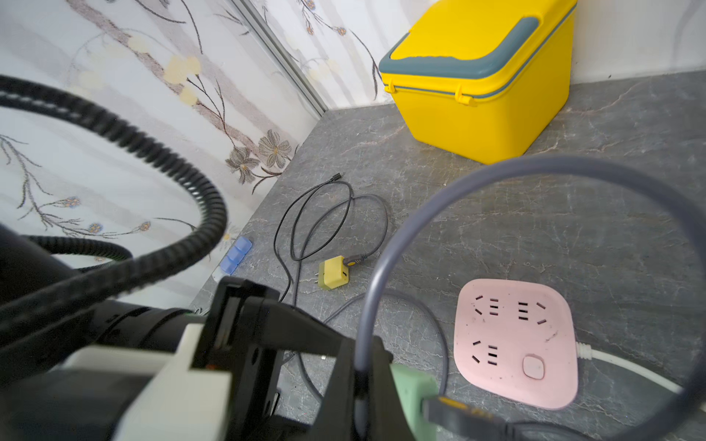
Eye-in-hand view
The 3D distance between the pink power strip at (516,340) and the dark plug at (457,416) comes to 16 centimetres.
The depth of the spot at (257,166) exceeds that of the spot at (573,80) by 38 centimetres.
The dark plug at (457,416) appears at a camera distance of 11 centimetres.
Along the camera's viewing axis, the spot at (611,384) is 20 centimetres out.
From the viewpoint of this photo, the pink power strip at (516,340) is 23 centimetres away.
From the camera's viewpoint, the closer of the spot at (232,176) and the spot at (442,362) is the spot at (442,362).
